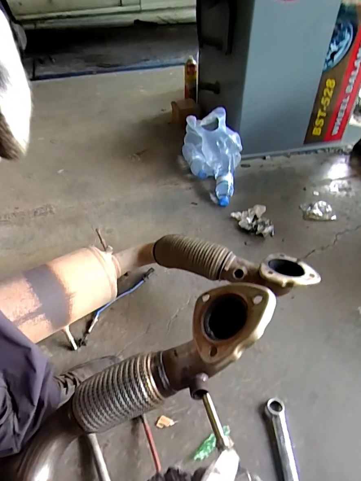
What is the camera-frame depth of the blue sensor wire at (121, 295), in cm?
80.4
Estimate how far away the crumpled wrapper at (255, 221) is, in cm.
103.3
